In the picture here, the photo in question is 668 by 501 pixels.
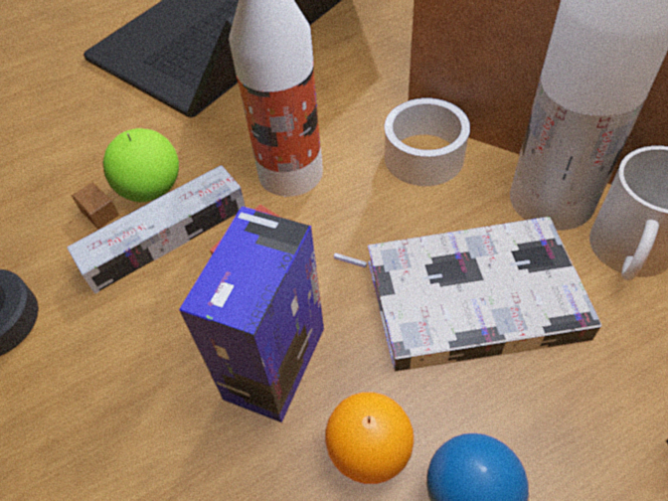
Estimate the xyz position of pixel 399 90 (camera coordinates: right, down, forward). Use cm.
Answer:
(8.3, -20.5, 79.6)

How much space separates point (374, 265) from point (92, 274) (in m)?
0.28

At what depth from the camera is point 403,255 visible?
60.7 centimetres

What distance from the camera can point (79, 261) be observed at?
0.61 meters

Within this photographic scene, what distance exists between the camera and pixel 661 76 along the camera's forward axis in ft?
1.86

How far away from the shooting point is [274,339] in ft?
1.50

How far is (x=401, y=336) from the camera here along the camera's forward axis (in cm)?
55.5

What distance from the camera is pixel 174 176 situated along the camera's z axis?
0.68 meters

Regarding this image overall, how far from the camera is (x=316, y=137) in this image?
65.9 cm

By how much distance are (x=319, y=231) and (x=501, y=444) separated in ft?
0.98

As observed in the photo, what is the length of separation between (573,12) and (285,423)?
16.07 inches

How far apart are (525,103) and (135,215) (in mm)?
430

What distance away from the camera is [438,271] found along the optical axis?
59.4cm

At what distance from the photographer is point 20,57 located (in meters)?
0.89

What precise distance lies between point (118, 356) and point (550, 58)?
18.74 inches

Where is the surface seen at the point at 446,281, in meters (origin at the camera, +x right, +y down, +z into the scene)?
(0.106, 0.030, 0.587)

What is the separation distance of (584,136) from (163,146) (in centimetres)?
42.1

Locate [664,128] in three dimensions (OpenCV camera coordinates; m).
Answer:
(0.315, -0.116, 0.605)
